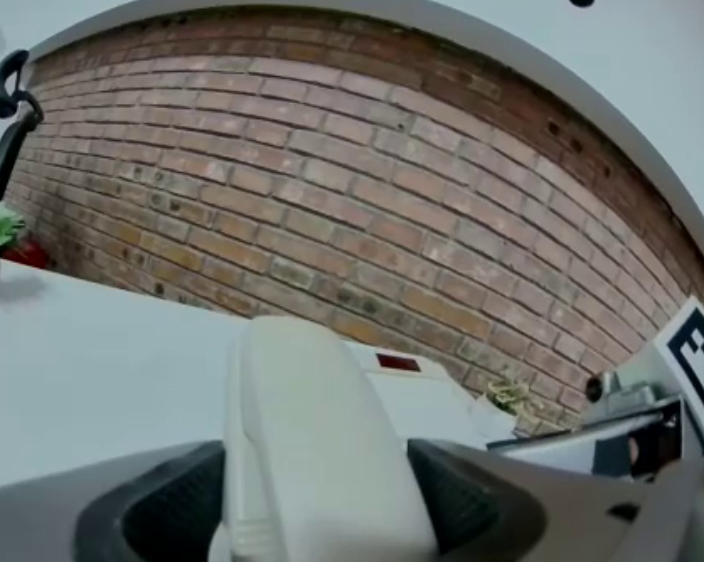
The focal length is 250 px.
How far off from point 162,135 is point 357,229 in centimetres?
60.1

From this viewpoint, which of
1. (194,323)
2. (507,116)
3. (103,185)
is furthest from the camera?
(103,185)

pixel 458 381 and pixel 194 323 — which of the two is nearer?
pixel 194 323

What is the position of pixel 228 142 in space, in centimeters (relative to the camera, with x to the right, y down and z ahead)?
(-28.8, -35.0, 55.0)

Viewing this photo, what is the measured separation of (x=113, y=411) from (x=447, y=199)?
2.040 ft

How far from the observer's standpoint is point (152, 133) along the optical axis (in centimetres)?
55.4

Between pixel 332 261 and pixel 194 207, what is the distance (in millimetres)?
379

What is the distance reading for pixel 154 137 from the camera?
0.555 m

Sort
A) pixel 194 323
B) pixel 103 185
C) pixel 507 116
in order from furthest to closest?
pixel 103 185 → pixel 507 116 → pixel 194 323

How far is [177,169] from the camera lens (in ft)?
1.839

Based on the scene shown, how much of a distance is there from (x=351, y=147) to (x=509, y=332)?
55.3 centimetres

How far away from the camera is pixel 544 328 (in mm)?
558

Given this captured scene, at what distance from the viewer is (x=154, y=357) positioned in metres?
0.180

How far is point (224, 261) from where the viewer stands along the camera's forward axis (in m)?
0.577

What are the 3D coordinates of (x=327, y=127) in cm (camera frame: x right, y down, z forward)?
(-4.7, -34.7, 53.9)

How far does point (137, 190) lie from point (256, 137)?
389 mm

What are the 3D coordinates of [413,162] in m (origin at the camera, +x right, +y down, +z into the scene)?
(0.135, -0.257, 0.539)

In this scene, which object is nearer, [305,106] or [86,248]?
[305,106]

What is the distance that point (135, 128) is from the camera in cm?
55.4

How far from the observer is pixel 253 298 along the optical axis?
1.908ft

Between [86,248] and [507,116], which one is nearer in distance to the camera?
[507,116]

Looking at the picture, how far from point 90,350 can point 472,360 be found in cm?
68.1

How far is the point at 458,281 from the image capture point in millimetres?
558
